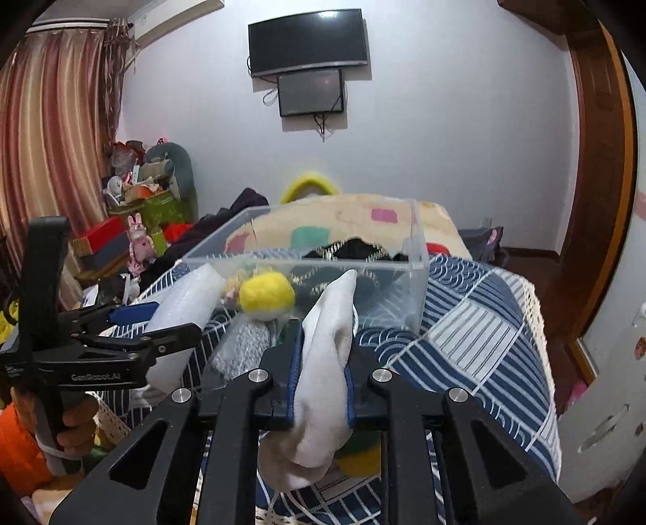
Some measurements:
Which sits in front relative to the camera, the point at [530, 267] or the point at [451, 107]? The point at [451, 107].
How far off is the point at [129, 245] from whoever took this picture? Around 0.97 meters.
Say the depth of the point at [195, 175]. Around 1.64 meters.
Less than 3.4 meters from the camera: is that where the point at [336, 156] is? Write 1 for yes and 0 for no. 1
Between the point at [255, 320] and the point at [477, 224], which is further from where the shot was taken? The point at [477, 224].
how far away is the point at [451, 107] from the point at [129, 245] Around 1.97 meters.
